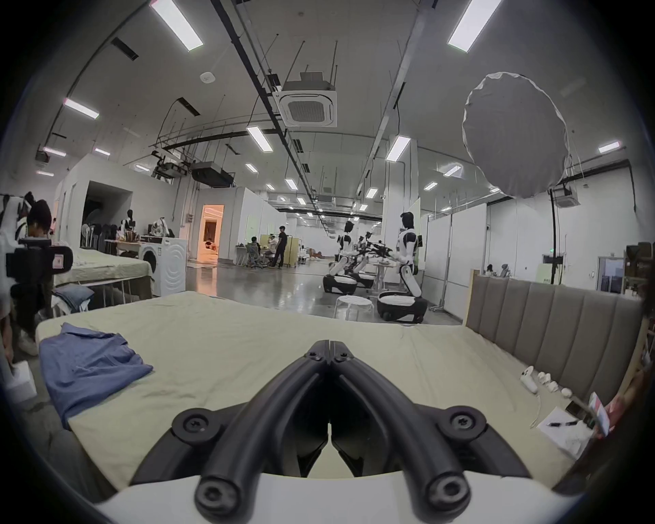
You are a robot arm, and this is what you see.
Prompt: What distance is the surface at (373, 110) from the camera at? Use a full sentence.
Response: Seen from the camera, the surface at (373, 110) lies at a depth of 4.55 metres.

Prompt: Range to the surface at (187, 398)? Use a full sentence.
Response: The camera is separated from the surface at (187, 398) by 0.30 metres.

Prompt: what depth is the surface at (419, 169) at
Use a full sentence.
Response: The surface at (419, 169) lies at roughly 6.82 metres from the camera.

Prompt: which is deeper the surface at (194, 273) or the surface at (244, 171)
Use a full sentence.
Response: As for the surface at (194, 273) and the surface at (244, 171), the farther away is the surface at (244, 171).

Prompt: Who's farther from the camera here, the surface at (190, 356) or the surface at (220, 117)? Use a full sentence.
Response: Between the surface at (190, 356) and the surface at (220, 117), the object deeper in the scene is the surface at (220, 117).

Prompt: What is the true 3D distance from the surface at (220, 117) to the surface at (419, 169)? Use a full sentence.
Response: distance from the surface at (220, 117) to the surface at (419, 169) is roughly 7.79 metres

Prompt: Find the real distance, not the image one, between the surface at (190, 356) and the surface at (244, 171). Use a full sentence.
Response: The distance separating the surface at (190, 356) and the surface at (244, 171) is roughly 9.60 metres.

